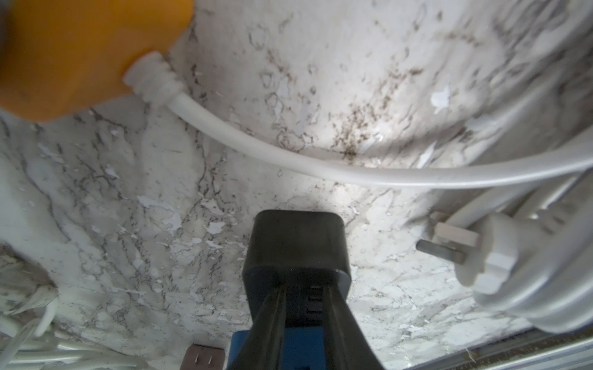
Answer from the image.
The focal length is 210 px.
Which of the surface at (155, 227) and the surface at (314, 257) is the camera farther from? the surface at (155, 227)
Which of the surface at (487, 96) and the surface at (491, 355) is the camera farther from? the surface at (491, 355)
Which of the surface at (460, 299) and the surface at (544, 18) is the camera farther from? the surface at (460, 299)
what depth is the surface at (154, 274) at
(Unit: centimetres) around 14.9 cm
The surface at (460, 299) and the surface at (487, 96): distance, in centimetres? around 14.3 cm
